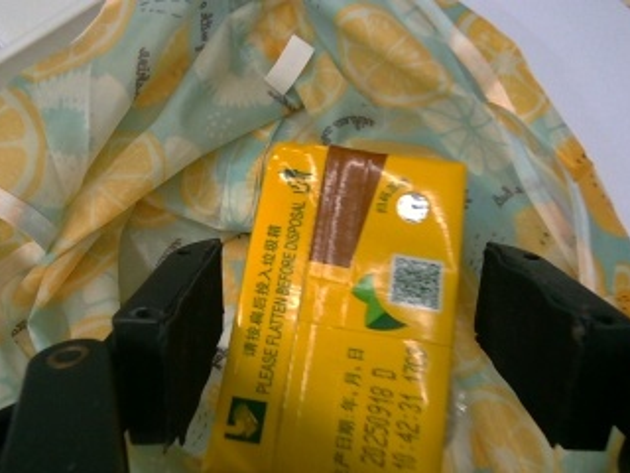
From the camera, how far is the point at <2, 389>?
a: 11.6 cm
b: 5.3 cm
a

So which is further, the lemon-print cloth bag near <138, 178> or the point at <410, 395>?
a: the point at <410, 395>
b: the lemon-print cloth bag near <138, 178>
b

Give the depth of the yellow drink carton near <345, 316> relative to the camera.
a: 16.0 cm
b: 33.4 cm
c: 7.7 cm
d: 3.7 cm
c

